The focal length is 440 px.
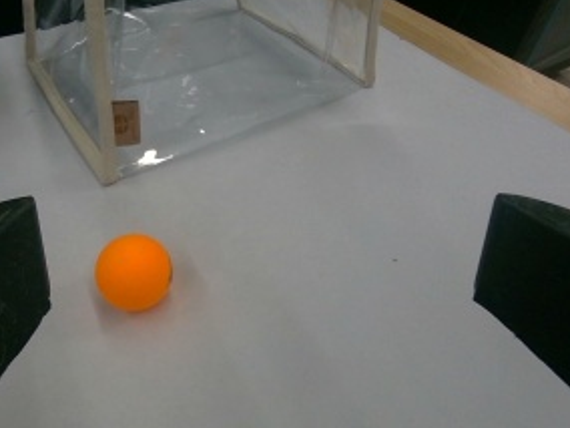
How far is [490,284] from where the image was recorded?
0.090m

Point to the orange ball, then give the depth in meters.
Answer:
(133,272), 0.206 meters

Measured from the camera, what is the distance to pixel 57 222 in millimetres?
266

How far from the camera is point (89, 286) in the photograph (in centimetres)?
23.6

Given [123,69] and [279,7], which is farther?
[279,7]

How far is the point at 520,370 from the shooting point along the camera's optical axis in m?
0.225

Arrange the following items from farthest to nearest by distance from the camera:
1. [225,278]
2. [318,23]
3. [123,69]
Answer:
[318,23]
[123,69]
[225,278]

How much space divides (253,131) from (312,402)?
0.692 ft

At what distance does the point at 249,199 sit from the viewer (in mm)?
293

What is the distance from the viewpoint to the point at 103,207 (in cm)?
27.7

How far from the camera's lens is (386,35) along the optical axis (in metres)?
0.465

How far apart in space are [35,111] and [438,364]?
0.352 m

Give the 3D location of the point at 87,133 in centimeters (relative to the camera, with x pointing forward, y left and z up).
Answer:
(32.4, 15.4, 6.3)

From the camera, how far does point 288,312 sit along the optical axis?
23.6cm

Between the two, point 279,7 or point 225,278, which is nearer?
point 225,278

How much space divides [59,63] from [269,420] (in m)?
0.372

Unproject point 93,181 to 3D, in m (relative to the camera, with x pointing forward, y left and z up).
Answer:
(0.294, 0.135, 0.023)

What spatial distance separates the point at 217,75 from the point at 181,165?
130mm
